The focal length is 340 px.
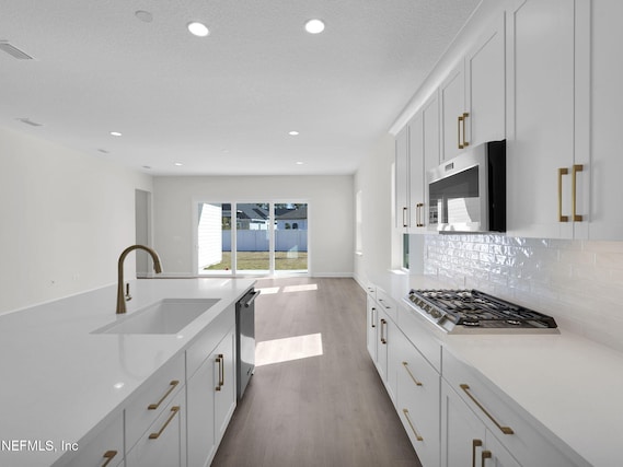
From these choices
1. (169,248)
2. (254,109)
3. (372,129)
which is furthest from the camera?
(169,248)

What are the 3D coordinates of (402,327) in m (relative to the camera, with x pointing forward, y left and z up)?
(2.07, -0.54, -0.57)

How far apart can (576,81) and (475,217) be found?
697 millimetres

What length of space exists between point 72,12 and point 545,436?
303cm

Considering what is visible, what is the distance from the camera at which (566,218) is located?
1164 millimetres

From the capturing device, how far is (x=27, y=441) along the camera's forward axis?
675 mm

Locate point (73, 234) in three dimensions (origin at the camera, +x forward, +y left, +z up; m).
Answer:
(5.91, 4.11, -0.02)

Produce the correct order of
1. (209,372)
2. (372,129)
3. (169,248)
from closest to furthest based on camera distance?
(209,372)
(372,129)
(169,248)

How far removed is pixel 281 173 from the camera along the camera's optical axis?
330 inches

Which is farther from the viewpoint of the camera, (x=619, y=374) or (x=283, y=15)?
(x=283, y=15)

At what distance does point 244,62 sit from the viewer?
2.77 m

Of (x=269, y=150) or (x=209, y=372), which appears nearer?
(x=209, y=372)

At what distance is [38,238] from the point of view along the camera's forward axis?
5139 millimetres

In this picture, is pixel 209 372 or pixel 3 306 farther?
pixel 3 306

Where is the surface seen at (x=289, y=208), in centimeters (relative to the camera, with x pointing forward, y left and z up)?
(889, 57, 65)

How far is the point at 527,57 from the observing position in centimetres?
140

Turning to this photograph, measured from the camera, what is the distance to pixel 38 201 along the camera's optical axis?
5.15 m

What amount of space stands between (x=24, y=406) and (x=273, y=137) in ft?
15.2

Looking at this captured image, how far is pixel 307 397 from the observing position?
8.69 feet

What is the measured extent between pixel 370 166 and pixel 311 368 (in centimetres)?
395

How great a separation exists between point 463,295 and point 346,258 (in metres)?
6.77

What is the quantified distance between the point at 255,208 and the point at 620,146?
823 cm

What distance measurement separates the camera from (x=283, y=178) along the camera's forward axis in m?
8.86
